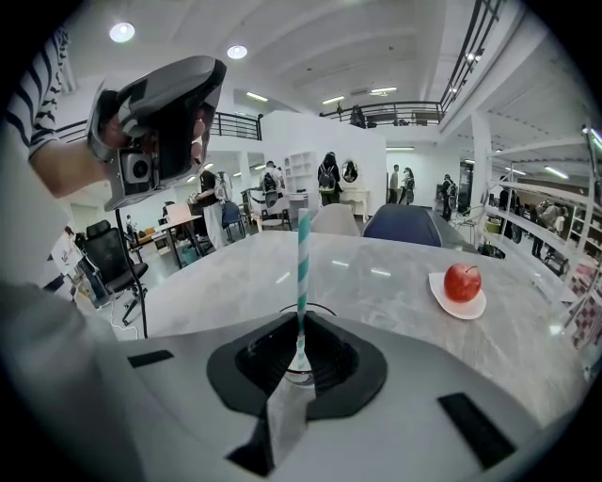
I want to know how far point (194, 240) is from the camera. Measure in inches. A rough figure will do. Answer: That's 75 in.
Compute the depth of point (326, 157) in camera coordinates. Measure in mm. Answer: 2684 mm from the camera.
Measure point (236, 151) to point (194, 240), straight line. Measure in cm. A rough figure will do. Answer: My estimate is 338 cm.
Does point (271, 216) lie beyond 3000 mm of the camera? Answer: No.
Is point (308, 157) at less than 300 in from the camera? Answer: Yes.
